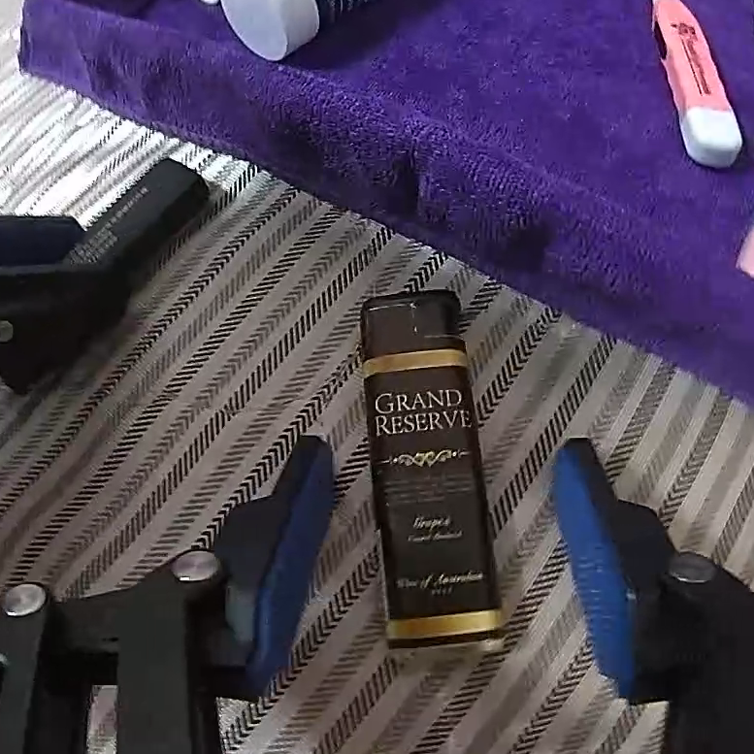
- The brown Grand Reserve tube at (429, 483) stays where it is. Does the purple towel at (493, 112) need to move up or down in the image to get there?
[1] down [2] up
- 1
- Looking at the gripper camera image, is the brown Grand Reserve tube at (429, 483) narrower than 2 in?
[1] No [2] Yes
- 2
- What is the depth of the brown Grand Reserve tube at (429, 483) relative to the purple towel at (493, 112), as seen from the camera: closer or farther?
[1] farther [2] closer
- 2
